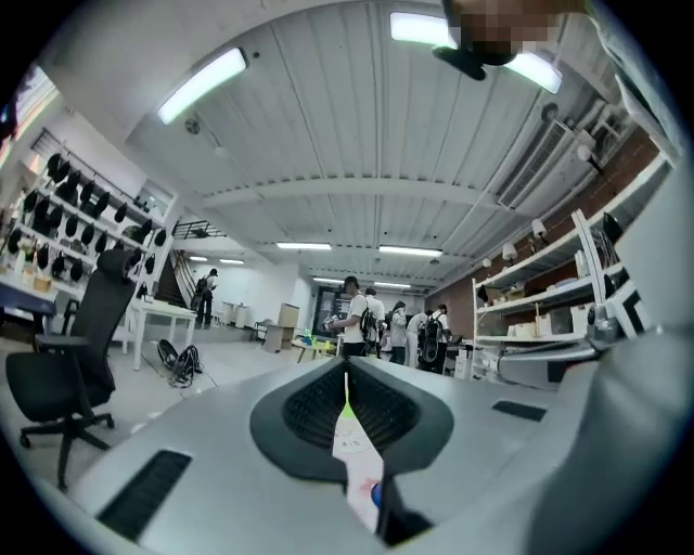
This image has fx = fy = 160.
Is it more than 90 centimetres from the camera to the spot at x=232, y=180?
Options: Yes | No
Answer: Yes
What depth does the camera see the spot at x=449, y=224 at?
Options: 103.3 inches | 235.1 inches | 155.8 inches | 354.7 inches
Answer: 103.3 inches
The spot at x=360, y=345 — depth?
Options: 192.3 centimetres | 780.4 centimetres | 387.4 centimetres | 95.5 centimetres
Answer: 192.3 centimetres
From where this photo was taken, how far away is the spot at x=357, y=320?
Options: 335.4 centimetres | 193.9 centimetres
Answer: 193.9 centimetres
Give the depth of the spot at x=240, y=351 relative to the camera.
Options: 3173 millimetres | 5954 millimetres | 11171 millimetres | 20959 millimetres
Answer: 3173 millimetres
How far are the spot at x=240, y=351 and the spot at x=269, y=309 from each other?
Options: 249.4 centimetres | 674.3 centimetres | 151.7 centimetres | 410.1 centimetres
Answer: 151.7 centimetres
